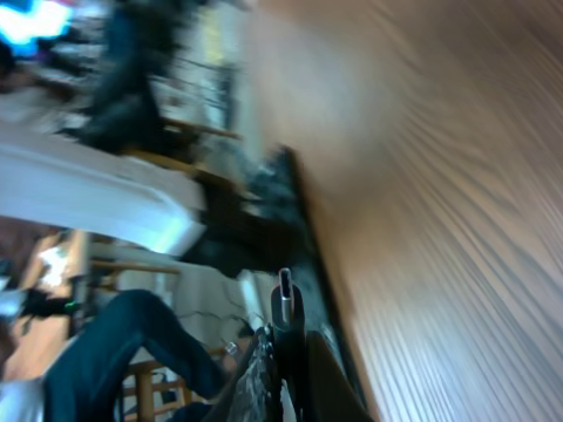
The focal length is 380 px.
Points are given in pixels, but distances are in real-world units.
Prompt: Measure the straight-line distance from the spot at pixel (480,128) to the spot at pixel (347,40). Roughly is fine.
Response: 23 cm

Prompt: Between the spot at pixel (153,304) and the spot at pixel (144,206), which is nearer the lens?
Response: the spot at pixel (144,206)

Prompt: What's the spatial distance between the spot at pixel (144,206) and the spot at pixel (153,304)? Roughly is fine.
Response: 78 cm

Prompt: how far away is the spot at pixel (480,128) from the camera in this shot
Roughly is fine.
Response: 32 cm

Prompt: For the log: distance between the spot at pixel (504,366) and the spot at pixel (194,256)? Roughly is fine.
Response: 27 cm

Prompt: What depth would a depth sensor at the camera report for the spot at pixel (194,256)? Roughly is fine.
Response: 36 cm

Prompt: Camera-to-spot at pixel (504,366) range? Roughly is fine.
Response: 27 cm

